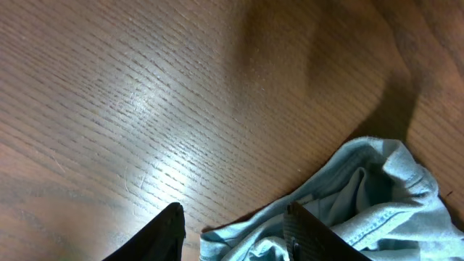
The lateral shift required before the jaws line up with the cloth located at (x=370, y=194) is 3.4 in right.
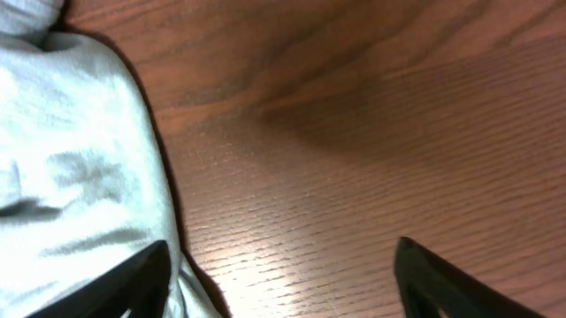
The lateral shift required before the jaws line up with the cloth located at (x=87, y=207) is 4.8 in left.
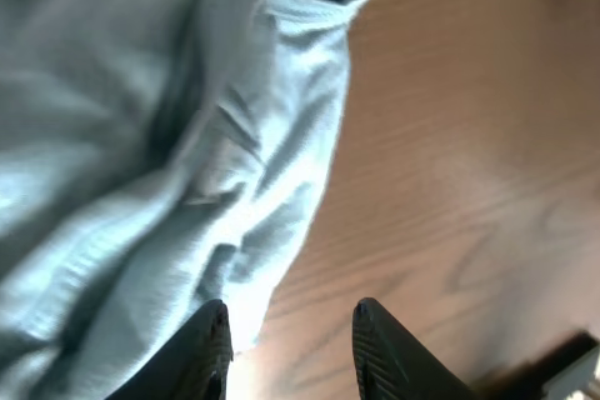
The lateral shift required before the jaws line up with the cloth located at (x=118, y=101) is 2.5 in left.
